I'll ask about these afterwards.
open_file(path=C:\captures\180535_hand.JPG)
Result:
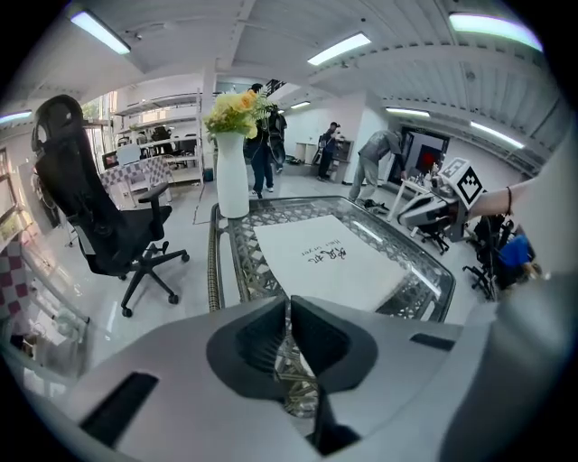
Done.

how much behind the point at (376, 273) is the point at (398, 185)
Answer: approximately 443.5 cm
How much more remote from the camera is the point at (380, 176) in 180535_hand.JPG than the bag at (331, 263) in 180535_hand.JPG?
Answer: approximately 418.5 cm
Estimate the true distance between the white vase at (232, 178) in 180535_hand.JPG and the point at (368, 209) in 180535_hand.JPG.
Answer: approximately 250.6 cm
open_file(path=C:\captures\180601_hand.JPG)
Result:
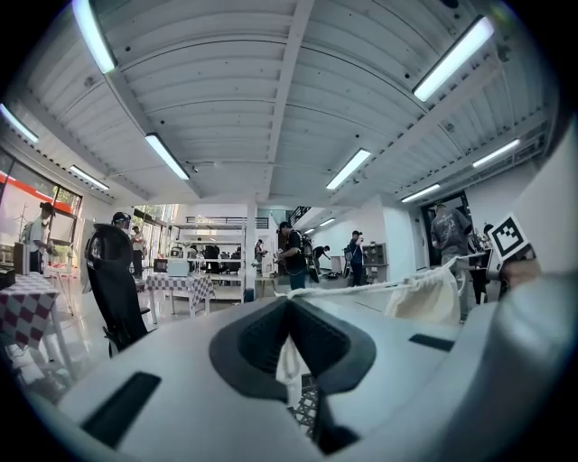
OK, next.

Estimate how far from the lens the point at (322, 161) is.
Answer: approximately 246.1 cm
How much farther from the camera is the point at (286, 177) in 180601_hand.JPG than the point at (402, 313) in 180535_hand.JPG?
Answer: 283.4 cm
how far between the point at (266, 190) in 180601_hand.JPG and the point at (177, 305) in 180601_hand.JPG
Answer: approximately 333.0 cm
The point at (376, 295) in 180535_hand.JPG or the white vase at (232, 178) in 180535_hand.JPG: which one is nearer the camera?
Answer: the point at (376, 295) in 180535_hand.JPG
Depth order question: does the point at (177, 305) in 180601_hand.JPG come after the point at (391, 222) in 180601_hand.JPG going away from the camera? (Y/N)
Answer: N
